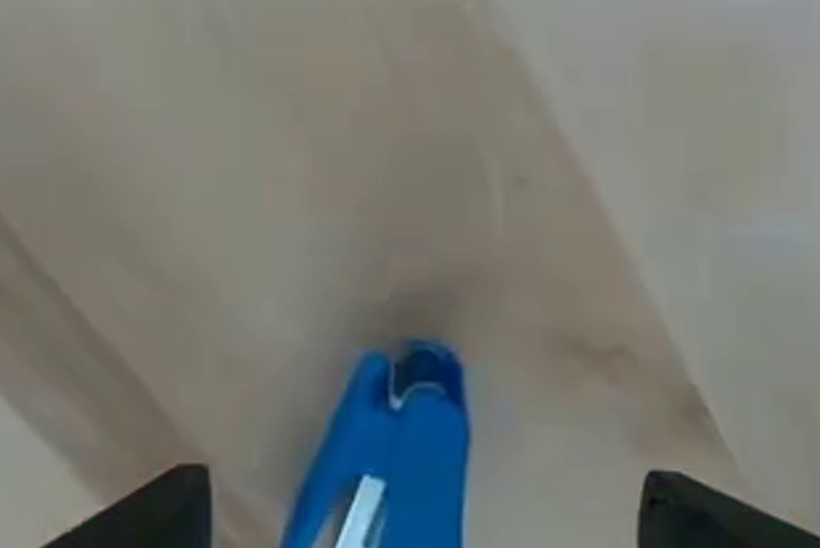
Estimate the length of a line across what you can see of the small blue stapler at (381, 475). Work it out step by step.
Real size ≈ 2.0 cm
Edges: (318, 453), (465, 505)
Size in the image = sqrt((465 - 318)^2 + (505 - 453)^2) = 156 px
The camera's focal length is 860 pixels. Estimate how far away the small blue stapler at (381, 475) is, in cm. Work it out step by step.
Distance = focal length * real size / size in the image = 860 * 2.0 / 156 = 11.0 cm
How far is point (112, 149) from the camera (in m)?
0.106
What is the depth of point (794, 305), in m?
0.114
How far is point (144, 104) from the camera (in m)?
0.103
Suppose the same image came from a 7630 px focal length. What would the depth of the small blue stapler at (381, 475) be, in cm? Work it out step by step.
Distance = focal length * real size / size in the image = 7630 * 2.0 / 156 = 97.8 cm
